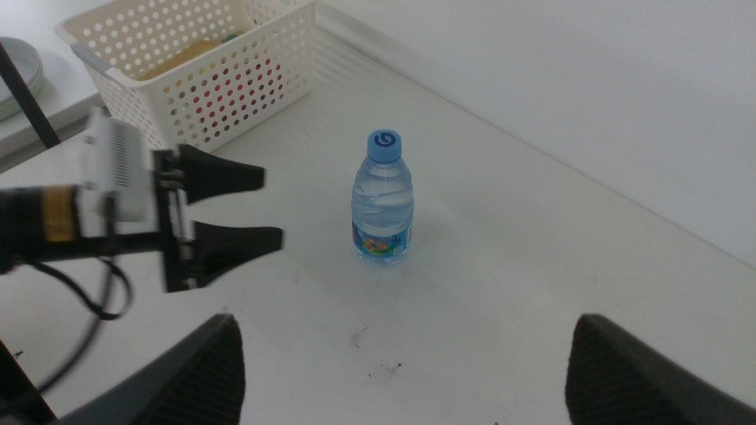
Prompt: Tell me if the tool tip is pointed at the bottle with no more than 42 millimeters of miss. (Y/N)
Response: N

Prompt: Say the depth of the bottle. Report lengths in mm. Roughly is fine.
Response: approximately 499 millimeters

